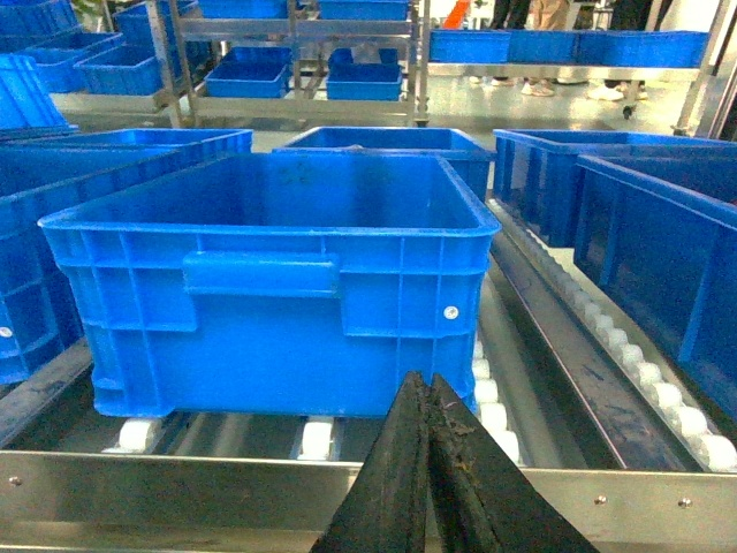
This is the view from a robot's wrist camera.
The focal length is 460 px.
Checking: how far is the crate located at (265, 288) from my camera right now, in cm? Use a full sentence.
The depth of the crate located at (265, 288) is 31 centimetres.
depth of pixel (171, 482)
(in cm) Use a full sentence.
Pixel (171, 482) has a depth from the camera of 31 centimetres.
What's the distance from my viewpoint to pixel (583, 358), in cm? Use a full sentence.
In camera coordinates, pixel (583, 358) has a depth of 44 centimetres.
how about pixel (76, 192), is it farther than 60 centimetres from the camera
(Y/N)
N
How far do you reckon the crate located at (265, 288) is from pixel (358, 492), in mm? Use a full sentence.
The vector from the crate located at (265, 288) to pixel (358, 492) has a length of 250 millimetres.
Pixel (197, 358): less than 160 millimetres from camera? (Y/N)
N
